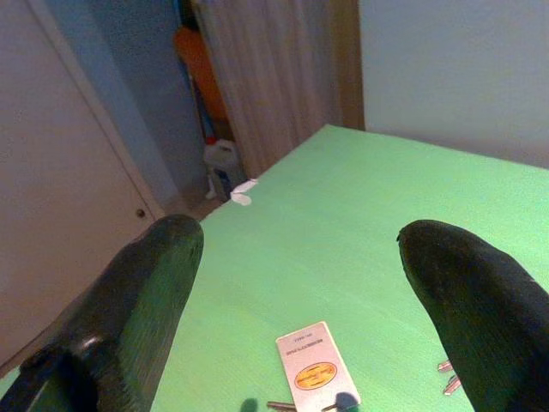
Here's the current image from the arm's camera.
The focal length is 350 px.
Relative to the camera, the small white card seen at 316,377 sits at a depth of 30 centimeters.
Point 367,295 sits 35 centimeters from the camera.
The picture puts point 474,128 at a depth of 47 centimeters.
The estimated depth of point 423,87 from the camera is 48 centimeters.
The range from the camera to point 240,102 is 92 centimeters.
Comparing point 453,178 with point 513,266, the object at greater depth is point 453,178.
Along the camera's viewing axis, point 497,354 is 6 centimeters out.
